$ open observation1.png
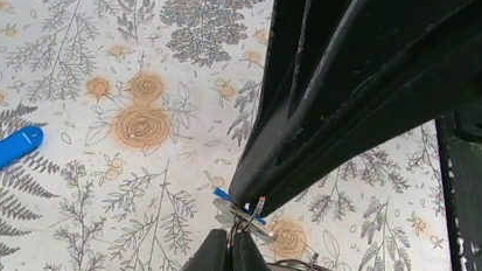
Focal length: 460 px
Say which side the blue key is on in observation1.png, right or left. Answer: left
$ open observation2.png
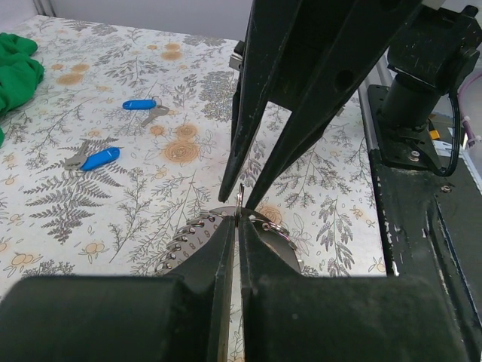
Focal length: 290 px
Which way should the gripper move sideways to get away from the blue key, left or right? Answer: right
